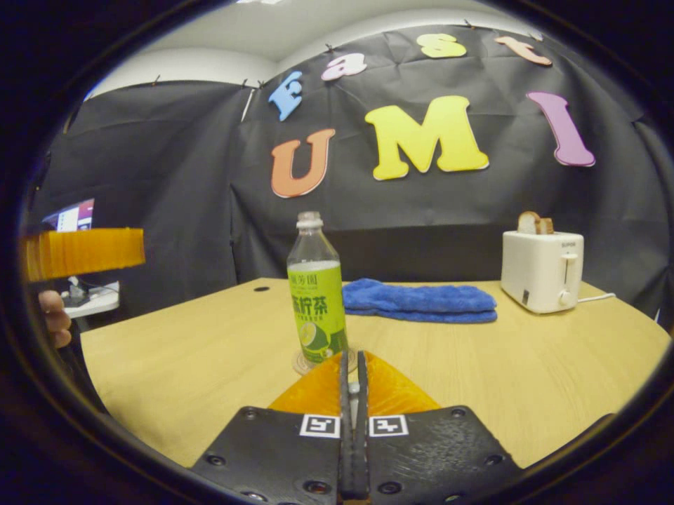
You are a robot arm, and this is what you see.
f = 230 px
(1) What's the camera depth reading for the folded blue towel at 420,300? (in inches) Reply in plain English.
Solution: As far as I can tell, the folded blue towel at 420,300 is 15.4 inches from the camera.
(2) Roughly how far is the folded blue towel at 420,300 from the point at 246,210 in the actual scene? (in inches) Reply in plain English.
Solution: The segment joining the folded blue towel at 420,300 and the point at 246,210 has a length of 32.6 inches.
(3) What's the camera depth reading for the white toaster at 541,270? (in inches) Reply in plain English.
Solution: Along the camera's viewing axis, the white toaster at 541,270 is 10.3 inches out.
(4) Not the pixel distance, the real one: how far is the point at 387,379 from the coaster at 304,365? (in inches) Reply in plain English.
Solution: A straight line from the point at 387,379 to the coaster at 304,365 would be 7.6 inches long.
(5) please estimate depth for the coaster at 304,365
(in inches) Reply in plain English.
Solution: The distance between the lens and the coaster at 304,365 is 10.1 inches.
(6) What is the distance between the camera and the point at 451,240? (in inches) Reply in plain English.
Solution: Relative to the camera, the point at 451,240 sits at a depth of 21.4 inches.
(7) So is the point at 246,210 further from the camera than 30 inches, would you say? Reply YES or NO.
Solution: YES.
